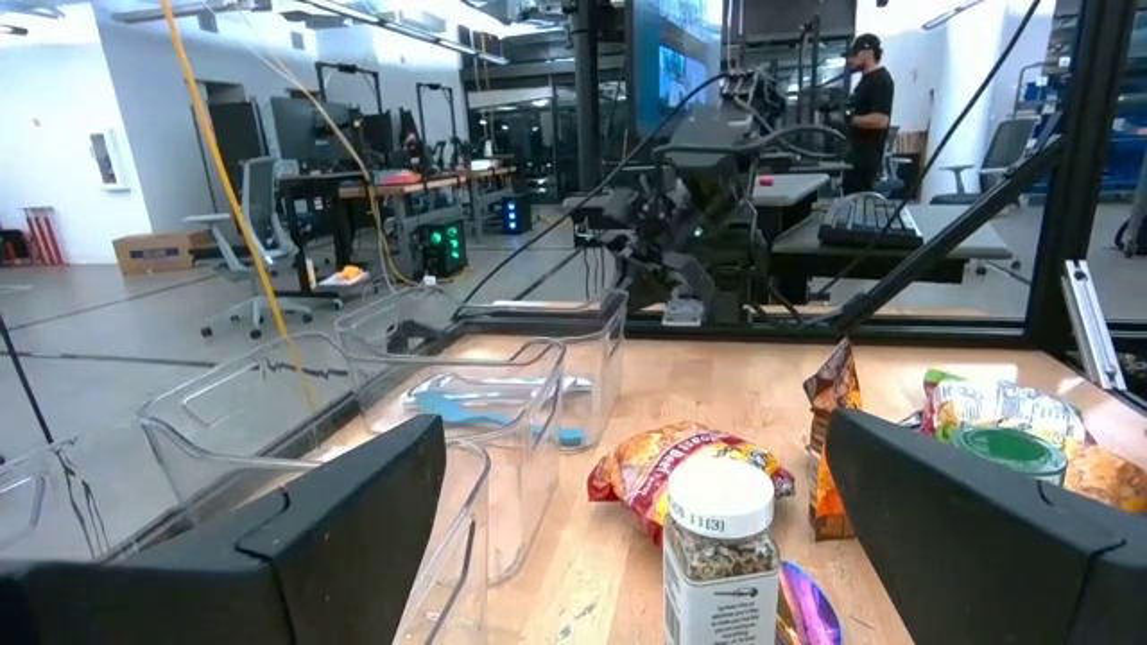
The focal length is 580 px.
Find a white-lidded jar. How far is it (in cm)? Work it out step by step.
Location: (723, 556)
Edges: (664, 550), (776, 550)
Span in pixels = 776 - 664 = 112 px
Real span: about 4.8 cm
Distance from the camera = focal length * real span / span in pixels = 580 * 4.8 / 112 = 24.9 cm
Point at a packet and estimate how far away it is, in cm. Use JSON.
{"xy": [631, 472], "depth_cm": 40.7}
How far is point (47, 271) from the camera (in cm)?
531.3
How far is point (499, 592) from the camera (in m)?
0.35
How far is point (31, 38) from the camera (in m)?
4.82
